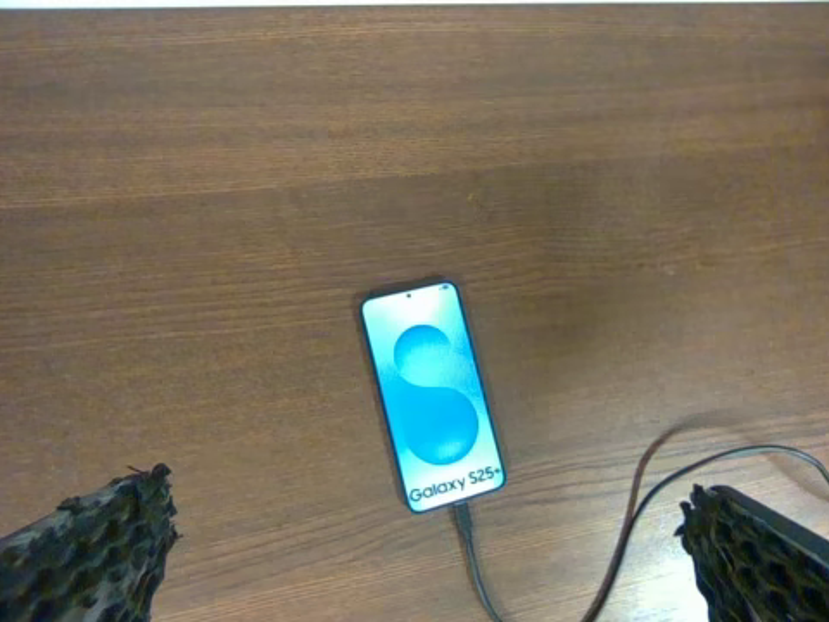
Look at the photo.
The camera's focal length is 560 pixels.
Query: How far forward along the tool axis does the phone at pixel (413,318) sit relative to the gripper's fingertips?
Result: 11.8 inches
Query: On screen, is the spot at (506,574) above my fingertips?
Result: no
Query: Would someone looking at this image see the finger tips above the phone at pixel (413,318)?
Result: no
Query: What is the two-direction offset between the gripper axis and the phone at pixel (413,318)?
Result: left: 0.8 inches / down: 4.5 inches
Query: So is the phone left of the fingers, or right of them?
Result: left
